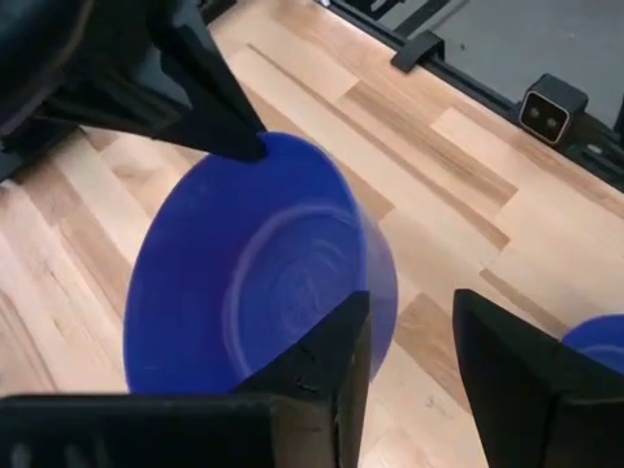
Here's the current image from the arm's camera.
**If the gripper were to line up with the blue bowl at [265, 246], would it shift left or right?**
left

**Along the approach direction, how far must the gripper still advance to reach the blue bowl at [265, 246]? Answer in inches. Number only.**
3.5

